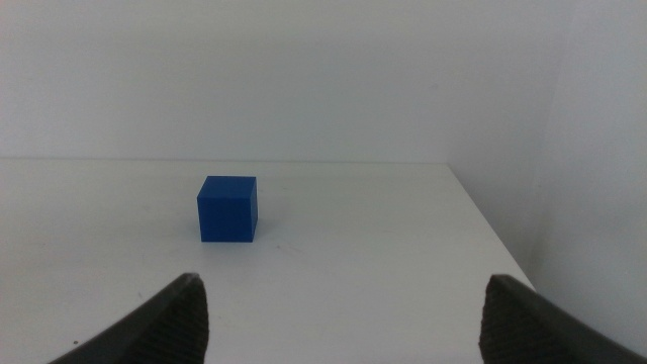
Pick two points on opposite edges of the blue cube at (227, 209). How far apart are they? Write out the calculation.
True size ≈ 6.8 cm
Opposite edges: (227, 176), (227, 241)
Apparent size = 241 − 176 = 65 px
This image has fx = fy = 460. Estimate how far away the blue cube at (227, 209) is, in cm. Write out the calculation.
Depth = focal length × true size ÷ apparent size = 460 × 6.8 ÷ 65 = 48.1 cm
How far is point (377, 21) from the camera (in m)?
0.59
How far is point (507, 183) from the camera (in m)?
0.70
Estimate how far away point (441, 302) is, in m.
0.39
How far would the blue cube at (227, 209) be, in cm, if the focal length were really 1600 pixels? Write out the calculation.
Depth = focal length × true size ÷ apparent size = 1600 × 6.8 ÷ 65 = 167.4 cm
